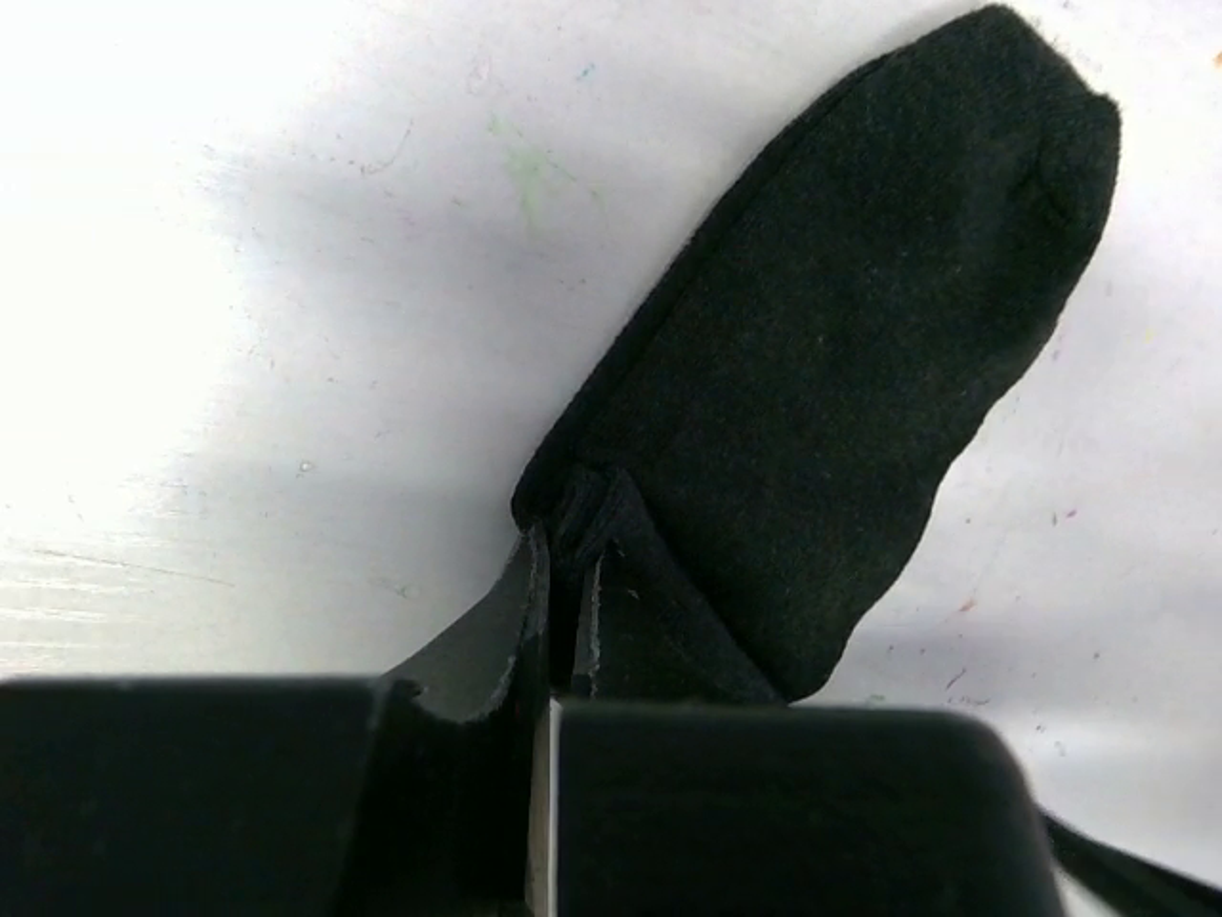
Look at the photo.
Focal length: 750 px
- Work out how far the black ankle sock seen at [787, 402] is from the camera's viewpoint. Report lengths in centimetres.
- 16 centimetres
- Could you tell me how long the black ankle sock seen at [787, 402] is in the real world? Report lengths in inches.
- 5 inches
